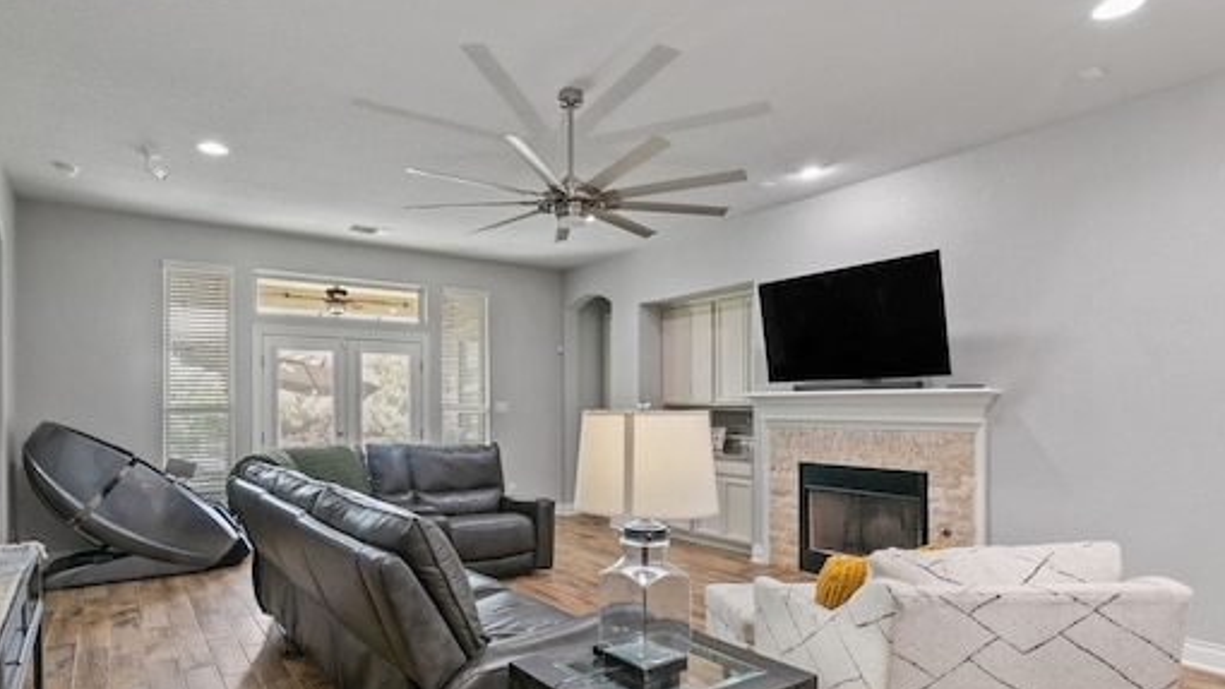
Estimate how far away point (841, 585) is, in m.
2.186
